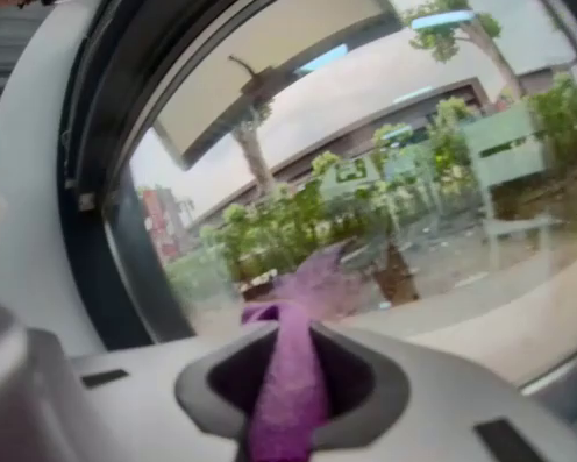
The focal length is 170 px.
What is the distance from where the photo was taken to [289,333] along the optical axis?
94mm

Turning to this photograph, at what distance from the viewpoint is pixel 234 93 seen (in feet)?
1.316

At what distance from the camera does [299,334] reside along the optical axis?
9.4 cm

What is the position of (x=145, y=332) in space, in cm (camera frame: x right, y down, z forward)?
(-38.0, 26.4, 34.8)

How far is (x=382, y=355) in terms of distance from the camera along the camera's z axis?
53 millimetres

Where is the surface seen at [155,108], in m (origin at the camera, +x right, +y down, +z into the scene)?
(-0.193, -0.179, 0.190)

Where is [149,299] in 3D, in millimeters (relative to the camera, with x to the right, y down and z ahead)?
(-385, 186, 390)

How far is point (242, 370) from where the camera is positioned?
6.6 centimetres

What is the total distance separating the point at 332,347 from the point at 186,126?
66.0 cm

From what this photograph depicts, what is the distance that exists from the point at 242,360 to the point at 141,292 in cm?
49.7

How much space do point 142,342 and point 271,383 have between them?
515 mm

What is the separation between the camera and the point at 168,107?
0.452 m

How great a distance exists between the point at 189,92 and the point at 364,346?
2.221 feet

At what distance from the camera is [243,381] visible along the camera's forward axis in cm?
6.6

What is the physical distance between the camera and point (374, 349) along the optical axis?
0.058m

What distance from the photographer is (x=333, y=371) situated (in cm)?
7.3
